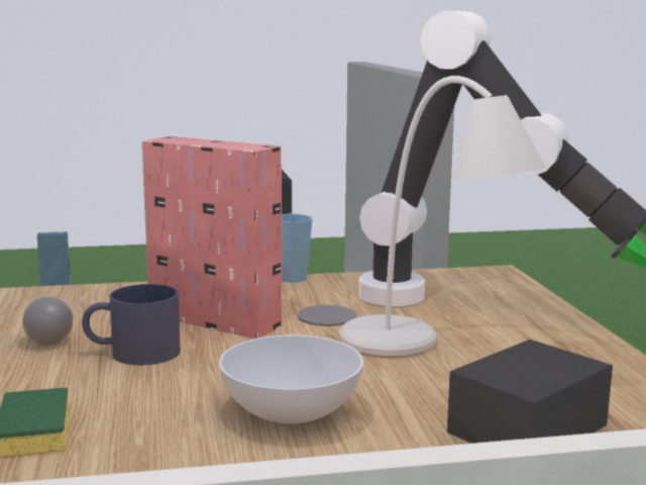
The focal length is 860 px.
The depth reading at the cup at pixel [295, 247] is 1.460 m.
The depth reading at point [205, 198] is 1.208 m.
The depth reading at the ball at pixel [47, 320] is 1.152 m.
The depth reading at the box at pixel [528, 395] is 0.861 m.
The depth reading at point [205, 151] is 1.190 m.
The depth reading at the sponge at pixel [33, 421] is 0.897 m.
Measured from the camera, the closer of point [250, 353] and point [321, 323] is point [250, 353].
